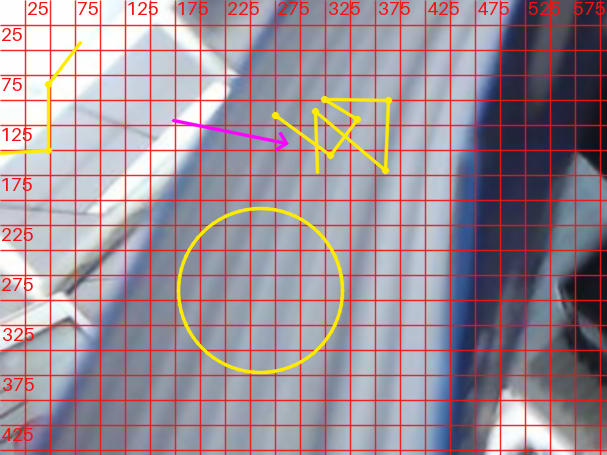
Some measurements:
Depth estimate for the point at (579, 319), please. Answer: It's 2.47 meters away.
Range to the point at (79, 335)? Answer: That's 2.84 meters.
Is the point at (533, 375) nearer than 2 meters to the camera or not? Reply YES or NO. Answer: NO.
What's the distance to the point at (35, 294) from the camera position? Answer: The depth is 2.95 meters.
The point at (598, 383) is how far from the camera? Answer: Somewhere near 2.55 meters.
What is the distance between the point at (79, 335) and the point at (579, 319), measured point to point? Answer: The distance is about 1.54 meters.
